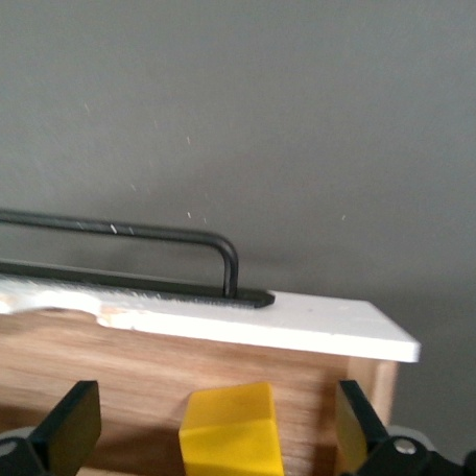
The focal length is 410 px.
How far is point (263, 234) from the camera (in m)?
0.356
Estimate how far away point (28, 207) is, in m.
0.356
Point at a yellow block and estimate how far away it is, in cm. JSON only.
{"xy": [229, 439], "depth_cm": 20.4}
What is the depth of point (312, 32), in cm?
33.6
